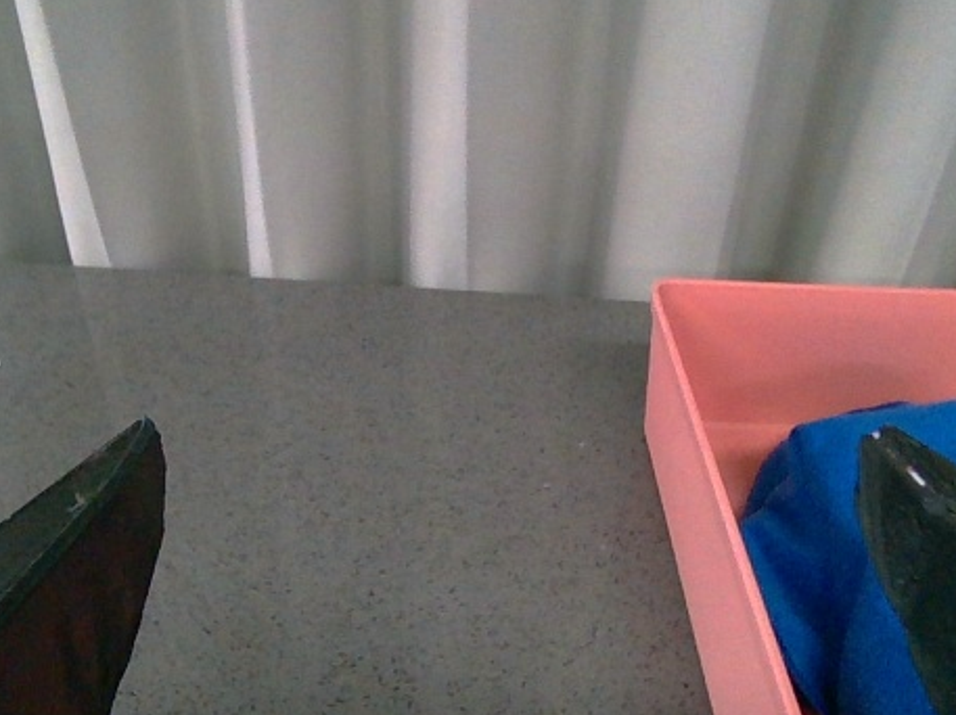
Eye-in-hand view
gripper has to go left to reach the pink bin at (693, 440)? No
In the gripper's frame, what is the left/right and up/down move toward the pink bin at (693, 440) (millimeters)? Right by 111 mm, down by 188 mm
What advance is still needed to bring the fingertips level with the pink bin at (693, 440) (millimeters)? 209 mm
